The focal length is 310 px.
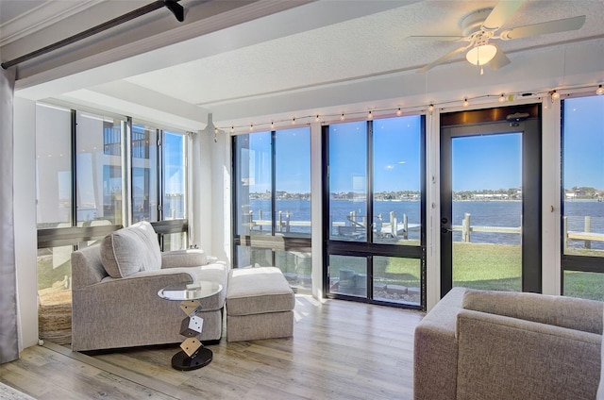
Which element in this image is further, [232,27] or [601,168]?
[601,168]

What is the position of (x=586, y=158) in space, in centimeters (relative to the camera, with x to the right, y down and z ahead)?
(276, -41, 297)

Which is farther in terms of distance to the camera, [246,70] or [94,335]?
[246,70]

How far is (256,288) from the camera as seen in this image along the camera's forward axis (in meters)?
2.94

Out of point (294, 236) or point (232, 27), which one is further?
point (294, 236)

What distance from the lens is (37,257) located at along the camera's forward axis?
2.82m

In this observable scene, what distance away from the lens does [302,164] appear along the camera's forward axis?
4258 mm

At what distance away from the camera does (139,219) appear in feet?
12.8

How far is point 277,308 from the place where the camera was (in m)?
2.84

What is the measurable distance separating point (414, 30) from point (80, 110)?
3.39 metres

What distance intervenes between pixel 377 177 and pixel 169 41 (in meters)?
2.77

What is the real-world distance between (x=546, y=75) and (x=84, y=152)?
15.1ft

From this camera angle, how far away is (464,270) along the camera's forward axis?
11.5 feet

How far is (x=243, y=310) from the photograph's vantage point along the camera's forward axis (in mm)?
2791

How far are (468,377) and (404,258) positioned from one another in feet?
7.62

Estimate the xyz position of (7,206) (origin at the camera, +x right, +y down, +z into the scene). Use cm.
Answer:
(-230, 5, 239)

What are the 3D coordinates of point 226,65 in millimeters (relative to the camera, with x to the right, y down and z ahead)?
(-729, -1307, 2971)

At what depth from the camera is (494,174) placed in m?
3.35

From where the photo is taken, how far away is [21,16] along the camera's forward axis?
85.3 inches

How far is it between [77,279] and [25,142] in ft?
4.18

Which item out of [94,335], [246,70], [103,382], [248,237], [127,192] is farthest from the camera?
[248,237]

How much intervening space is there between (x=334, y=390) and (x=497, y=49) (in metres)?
2.55

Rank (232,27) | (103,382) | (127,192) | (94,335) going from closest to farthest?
(232,27) < (103,382) < (94,335) < (127,192)
